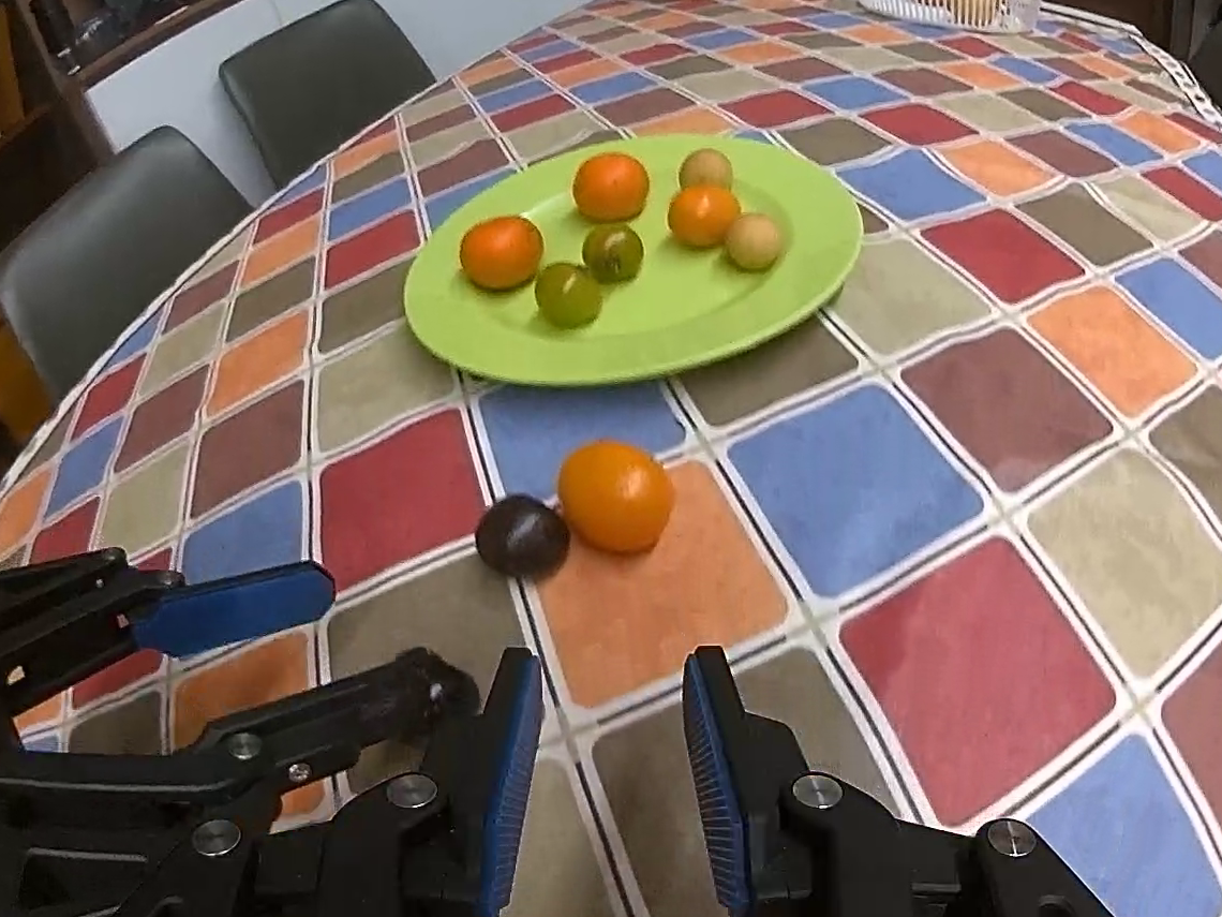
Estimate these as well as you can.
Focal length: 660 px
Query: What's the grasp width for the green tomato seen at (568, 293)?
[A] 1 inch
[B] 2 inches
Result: A
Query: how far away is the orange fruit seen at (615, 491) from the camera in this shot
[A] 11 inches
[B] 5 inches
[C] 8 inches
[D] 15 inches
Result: C
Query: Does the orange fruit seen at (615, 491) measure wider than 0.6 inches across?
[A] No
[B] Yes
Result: B
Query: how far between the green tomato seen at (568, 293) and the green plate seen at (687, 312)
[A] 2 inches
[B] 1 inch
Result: A
